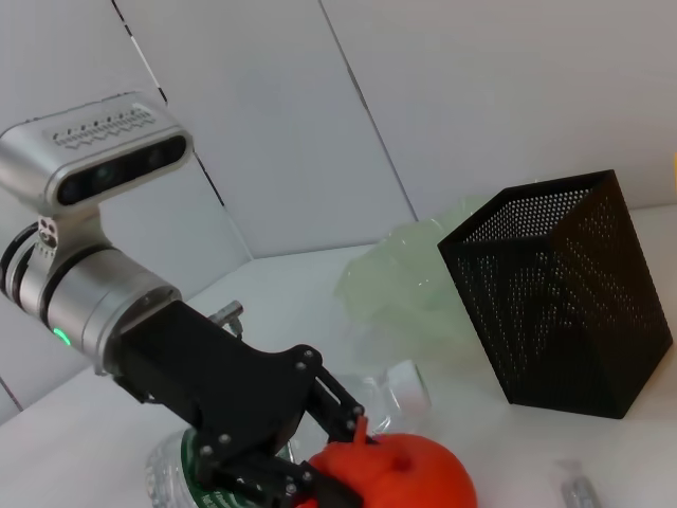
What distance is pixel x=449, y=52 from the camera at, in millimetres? The depth is 622mm.
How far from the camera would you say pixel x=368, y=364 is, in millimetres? I'd say 519mm.
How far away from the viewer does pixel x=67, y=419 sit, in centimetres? 73.6cm from the camera.
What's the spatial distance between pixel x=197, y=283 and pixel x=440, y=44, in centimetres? Around 58.4cm, point to point.
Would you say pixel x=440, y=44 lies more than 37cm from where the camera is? yes
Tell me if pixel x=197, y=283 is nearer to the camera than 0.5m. no
